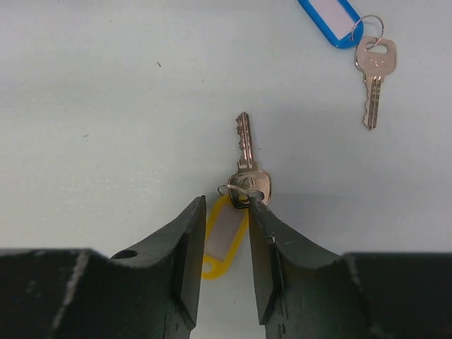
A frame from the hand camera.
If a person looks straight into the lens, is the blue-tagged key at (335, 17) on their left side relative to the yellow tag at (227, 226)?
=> yes
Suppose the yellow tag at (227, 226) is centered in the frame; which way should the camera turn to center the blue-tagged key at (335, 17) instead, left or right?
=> right
